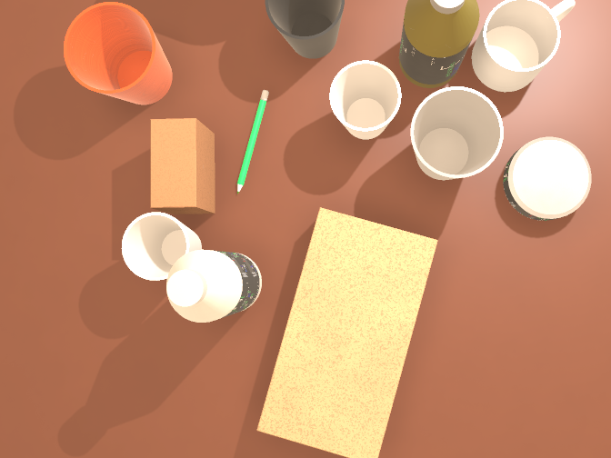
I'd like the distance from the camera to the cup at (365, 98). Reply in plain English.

It's about 28.9 inches away.

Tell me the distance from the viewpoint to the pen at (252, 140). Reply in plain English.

Its depth is about 29.1 inches.

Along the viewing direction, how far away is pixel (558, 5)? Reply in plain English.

The camera is 25.8 inches from pixel (558, 5).

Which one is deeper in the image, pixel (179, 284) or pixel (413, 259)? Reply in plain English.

The more distant is pixel (413, 259).

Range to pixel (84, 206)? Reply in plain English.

Estimated at 29.9 inches.

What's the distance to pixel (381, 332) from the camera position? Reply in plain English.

Looks like 26.2 inches.

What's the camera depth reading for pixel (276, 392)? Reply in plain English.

26.5 inches from the camera.

